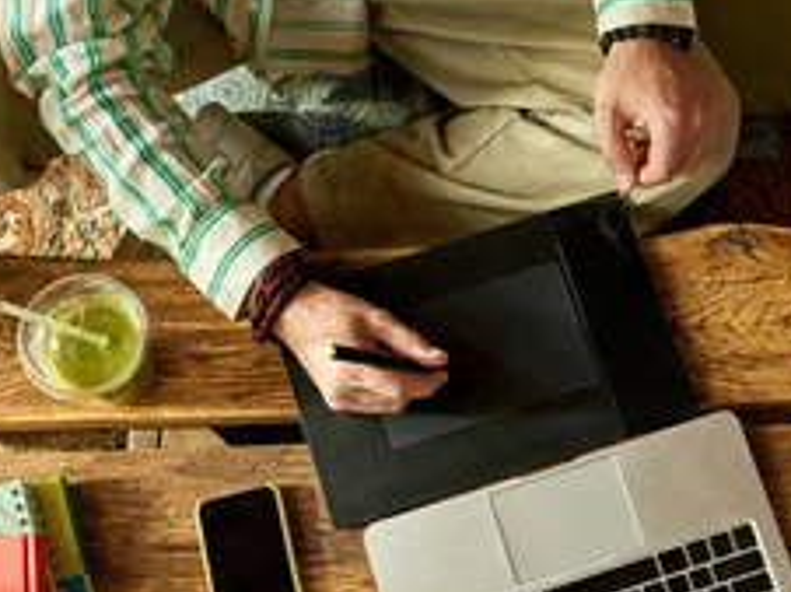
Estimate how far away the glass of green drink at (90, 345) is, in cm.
108.4
